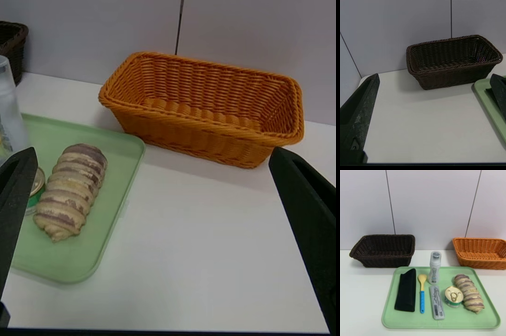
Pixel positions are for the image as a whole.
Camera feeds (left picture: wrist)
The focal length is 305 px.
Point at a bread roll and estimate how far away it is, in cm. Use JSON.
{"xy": [70, 189], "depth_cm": 37.5}
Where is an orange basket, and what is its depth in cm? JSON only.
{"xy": [206, 110], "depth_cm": 57.5}
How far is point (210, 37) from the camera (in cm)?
51.3
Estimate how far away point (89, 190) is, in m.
0.39
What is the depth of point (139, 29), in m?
0.54
